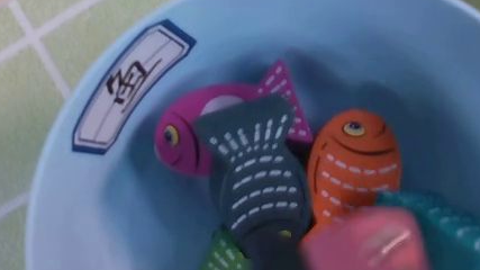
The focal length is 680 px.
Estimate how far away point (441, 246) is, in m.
0.16
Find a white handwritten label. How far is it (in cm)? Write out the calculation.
Location: (130, 84)
Opposite edges: (74, 151), (176, 27)
Span in pixels = √((176 - 74)² + (151 - 27)²) = 161 px
Physical span ≈ 3.8 cm
Depth = focal length × physical span / span in pixels = 680 × 3.8 / 161 = 16.0 cm
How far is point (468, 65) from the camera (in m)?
0.15
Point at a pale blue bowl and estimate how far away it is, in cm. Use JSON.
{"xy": [130, 236], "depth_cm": 19.0}
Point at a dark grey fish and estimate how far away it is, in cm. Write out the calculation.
Location: (259, 173)
Opposite edges: (214, 189), (300, 163)
Span in pixels = √((300 - 214)² + (189 - 163)²) = 90 px
Physical span ≈ 2.3 cm
Depth = focal length × physical span / span in pixels = 680 × 2.3 / 90 = 17.4 cm
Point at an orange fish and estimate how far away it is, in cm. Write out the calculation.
Location: (354, 161)
Opposite edges: (309, 180), (395, 140)
Span in pixels = √((395 - 309)² + (180 - 140)²) = 95 px
Physical span ≈ 2.5 cm
Depth = focal length × physical span / span in pixels = 680 × 2.5 / 95 = 17.9 cm
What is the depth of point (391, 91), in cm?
17.9
